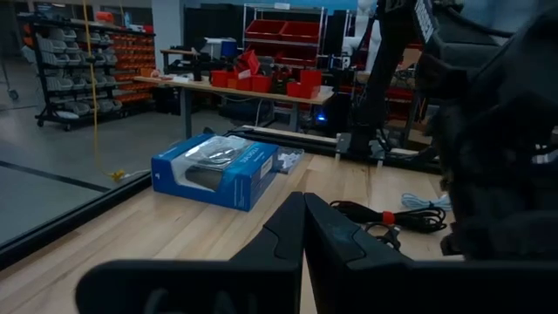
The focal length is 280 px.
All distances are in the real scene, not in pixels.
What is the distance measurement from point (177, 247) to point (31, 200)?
2.177 meters

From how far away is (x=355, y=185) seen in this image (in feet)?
1.998

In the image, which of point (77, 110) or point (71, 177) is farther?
point (77, 110)

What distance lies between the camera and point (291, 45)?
4016 millimetres

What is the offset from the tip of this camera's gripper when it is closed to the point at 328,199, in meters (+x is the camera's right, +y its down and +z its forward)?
(0.077, 0.055, 0.413)

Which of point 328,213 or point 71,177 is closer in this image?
point 328,213

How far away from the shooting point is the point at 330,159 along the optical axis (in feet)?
2.474

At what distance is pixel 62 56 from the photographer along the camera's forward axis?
3117mm

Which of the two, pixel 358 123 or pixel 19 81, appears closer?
pixel 358 123

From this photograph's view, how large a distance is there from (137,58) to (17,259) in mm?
4281

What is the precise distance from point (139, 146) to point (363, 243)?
330.2 cm

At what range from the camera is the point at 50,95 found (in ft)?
10.349

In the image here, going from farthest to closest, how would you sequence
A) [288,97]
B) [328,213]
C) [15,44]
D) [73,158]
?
1. [15,44]
2. [73,158]
3. [288,97]
4. [328,213]

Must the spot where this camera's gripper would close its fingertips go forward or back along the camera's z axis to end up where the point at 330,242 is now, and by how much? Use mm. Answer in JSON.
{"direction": "back", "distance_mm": 41}

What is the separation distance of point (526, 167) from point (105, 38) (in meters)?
4.362

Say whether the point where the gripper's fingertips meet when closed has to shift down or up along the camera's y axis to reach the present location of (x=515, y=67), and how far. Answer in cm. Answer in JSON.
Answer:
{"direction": "up", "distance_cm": 8.1}

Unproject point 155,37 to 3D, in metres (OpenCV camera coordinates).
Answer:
(-1.954, -1.888, 4.363)

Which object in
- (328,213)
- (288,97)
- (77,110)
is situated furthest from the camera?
(77,110)

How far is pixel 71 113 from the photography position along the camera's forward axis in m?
3.266

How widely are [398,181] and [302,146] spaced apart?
27.2cm

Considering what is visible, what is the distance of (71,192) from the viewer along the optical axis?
202.8 centimetres

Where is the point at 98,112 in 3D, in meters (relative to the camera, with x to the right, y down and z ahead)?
(-2.312, -0.584, 3.535)

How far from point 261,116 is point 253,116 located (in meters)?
0.112

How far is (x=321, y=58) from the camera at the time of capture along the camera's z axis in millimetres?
3764

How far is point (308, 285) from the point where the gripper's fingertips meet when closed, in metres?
0.246

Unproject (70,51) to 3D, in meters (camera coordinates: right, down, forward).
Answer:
(-2.393, -1.217, 3.166)

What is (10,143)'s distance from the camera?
8.935 ft
